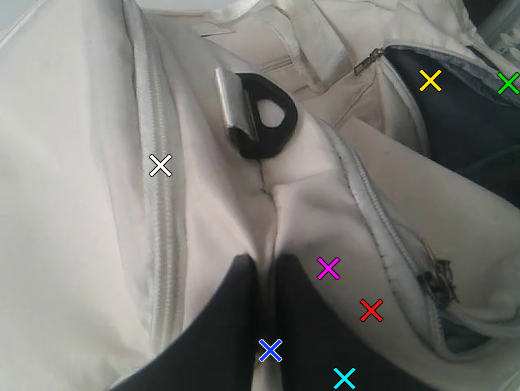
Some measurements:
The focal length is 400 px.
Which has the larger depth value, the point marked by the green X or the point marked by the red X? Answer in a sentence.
In terms of distance to the camera, between the point marked by the green X and the point marked by the red X the larger belongs to the point marked by the green X.
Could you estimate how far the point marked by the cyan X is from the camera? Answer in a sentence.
The point marked by the cyan X lies at roughly 6.1 cm from the camera.
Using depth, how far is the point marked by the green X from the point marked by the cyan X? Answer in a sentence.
As the crow flies, the point marked by the green X to the point marked by the cyan X is 33.7 cm.
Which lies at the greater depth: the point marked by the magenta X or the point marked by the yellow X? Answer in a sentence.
Out of the point marked by the magenta X and the point marked by the yellow X, the one further from the camera is the point marked by the yellow X.
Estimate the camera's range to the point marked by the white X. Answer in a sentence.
Relative to the camera, the point marked by the white X sits at a depth of 11.8 cm.
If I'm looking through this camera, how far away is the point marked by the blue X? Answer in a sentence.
The scene depth at the point marked by the blue X is 10.2 cm.
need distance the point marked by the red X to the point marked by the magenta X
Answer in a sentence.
A straight line from the point marked by the red X to the point marked by the magenta X would be 1.7 cm long.
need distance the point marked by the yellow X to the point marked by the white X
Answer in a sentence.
A straight line from the point marked by the yellow X to the point marked by the white X would be 32.1 cm long.
